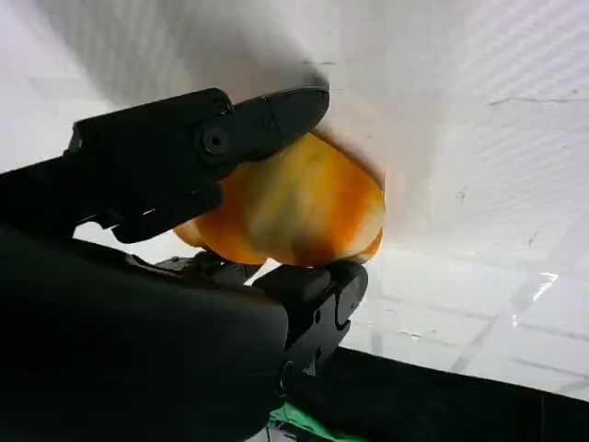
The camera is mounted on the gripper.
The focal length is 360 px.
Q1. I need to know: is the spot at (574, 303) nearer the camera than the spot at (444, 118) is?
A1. No

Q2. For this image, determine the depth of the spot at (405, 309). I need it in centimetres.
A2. 25.2

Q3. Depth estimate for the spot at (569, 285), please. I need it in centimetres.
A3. 16.8

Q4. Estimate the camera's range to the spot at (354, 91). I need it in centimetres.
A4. 12.1

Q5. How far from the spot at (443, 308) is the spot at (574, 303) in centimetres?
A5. 7.2

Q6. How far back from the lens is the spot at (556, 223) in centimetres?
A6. 13.8

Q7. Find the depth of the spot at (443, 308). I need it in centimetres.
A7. 23.3

